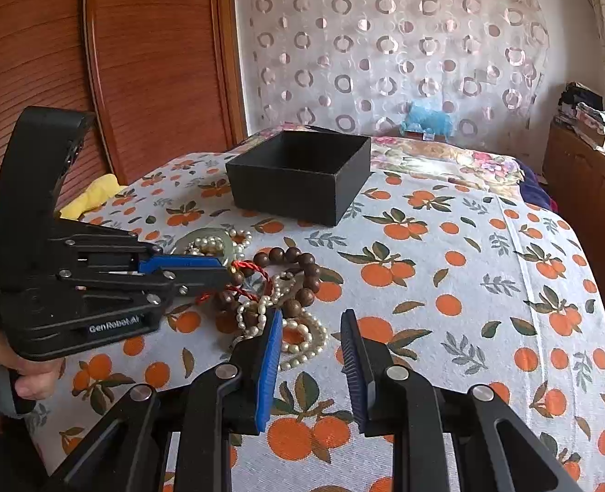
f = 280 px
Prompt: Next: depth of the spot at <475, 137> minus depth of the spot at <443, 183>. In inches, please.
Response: 52.5 inches behind.

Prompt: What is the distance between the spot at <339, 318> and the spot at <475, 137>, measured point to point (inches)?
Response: 82.4 inches

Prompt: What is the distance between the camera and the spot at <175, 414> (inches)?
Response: It's 2.5 inches away.

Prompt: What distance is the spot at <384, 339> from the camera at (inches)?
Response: Around 6.9 inches.

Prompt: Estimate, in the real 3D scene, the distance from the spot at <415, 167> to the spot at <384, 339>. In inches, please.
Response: About 43.3 inches.

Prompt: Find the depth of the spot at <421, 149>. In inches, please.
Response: Maybe 48.6 inches.

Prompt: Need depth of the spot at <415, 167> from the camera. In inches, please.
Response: Maybe 43.7 inches.

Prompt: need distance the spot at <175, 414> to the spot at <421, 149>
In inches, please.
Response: Somewhere around 55.7 inches.

